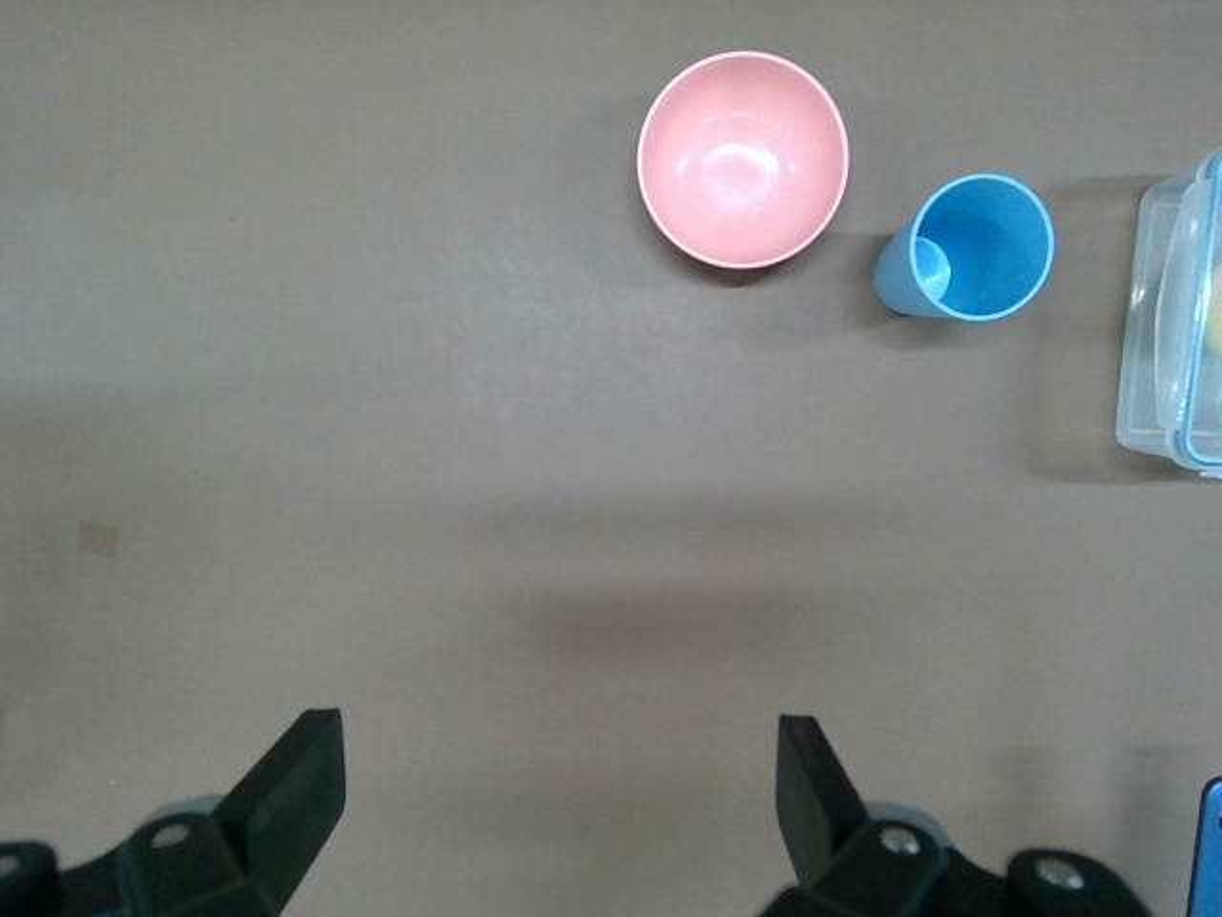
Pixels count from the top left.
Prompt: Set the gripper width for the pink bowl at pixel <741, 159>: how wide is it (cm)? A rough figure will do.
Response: That'd be about 14 centimeters.

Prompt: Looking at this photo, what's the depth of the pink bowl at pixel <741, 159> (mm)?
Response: Maybe 510 millimeters.

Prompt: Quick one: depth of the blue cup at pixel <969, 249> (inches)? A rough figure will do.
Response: The blue cup at pixel <969, 249> sits about 20 inches away.

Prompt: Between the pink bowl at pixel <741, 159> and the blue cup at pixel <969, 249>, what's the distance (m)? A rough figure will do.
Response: They're about 0.17 meters apart.

